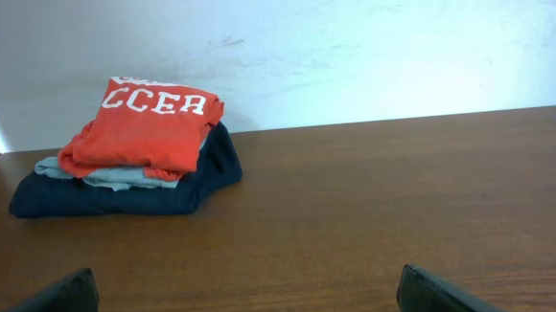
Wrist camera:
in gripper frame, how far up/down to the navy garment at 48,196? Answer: Down: 13.8cm.
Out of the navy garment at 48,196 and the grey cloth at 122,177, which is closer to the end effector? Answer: The grey cloth.
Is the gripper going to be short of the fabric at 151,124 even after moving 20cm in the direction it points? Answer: Yes.
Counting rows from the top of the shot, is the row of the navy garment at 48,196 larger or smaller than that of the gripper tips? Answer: Smaller.
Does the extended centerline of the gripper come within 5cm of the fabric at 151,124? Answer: No.
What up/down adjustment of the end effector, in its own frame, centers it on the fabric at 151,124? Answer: Down: 4.7cm.
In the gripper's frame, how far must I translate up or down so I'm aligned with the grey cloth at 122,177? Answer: Down: 10.7cm.
